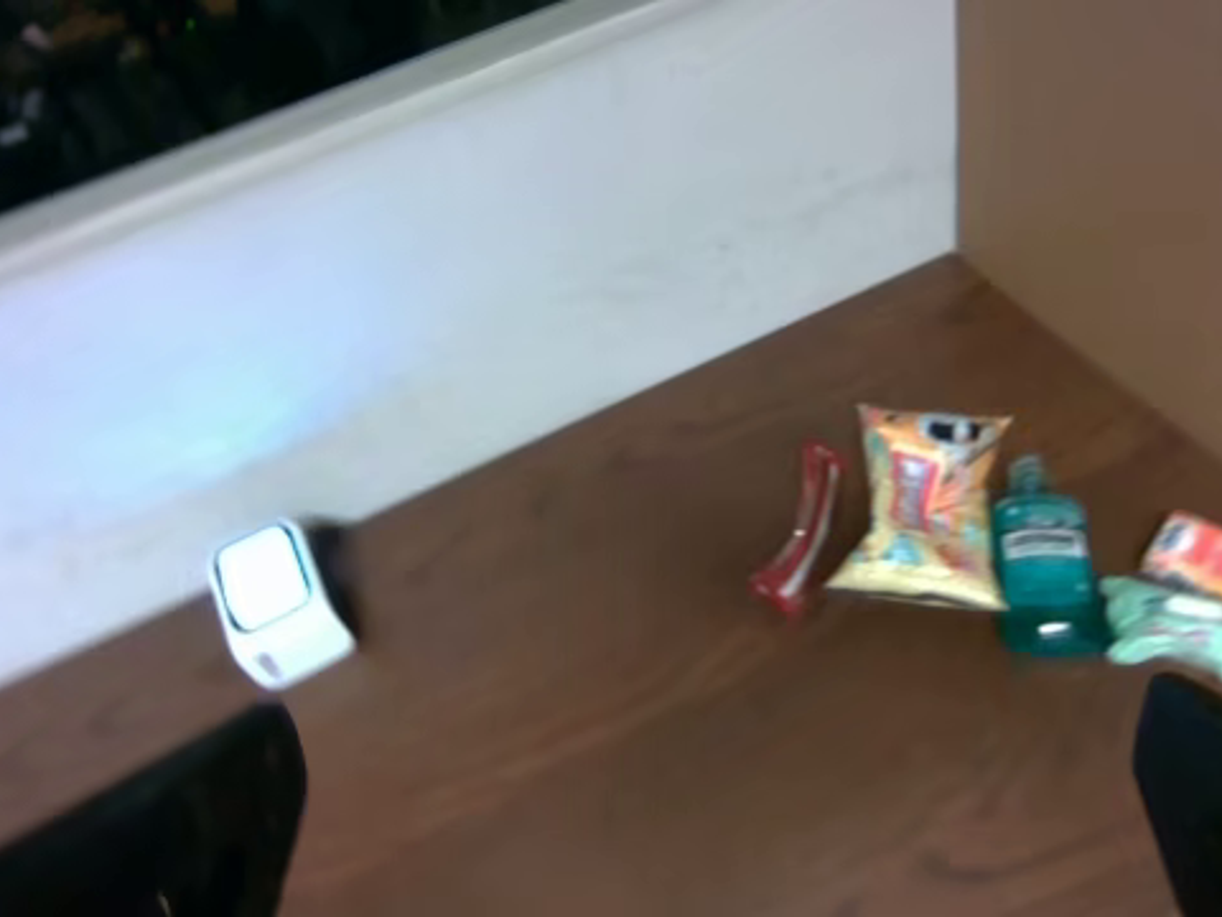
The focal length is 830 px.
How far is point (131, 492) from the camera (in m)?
0.72
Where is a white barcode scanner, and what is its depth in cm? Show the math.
Pixel: (288, 638)
Opposite edges: (245, 538), (306, 675)
Apparent size = √((306 − 245)² + (675 − 538)²) = 150 px
Real size ≈ 13.5 cm
Depth = focal length × real size / apparent size = 830 × 13.5 / 150 = 74.7 cm
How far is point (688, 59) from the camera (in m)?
0.68
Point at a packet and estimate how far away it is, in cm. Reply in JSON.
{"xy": [922, 559], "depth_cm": 65.0}
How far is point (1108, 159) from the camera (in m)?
0.67
